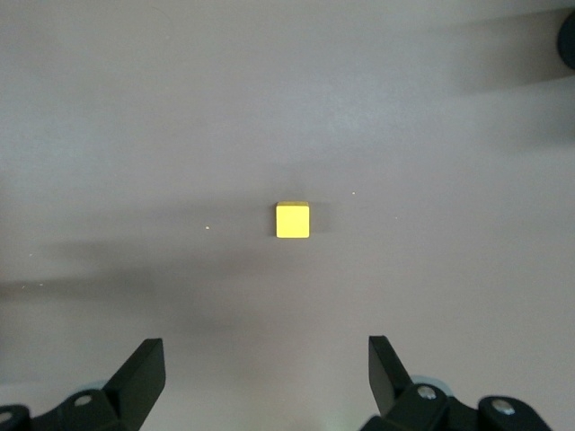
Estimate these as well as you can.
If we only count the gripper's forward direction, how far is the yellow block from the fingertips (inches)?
The yellow block is 14.4 in ahead.
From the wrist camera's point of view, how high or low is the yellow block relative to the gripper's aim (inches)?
That's 0.8 in up, gripper frame.
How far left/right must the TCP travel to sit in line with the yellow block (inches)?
Looks like 0.7 in right.
